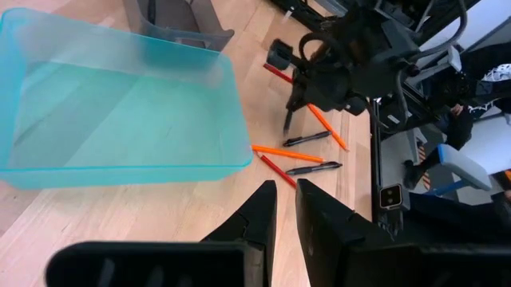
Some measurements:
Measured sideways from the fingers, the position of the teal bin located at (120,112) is 19 cm to the left.
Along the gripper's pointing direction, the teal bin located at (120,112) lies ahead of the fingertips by 24 cm.
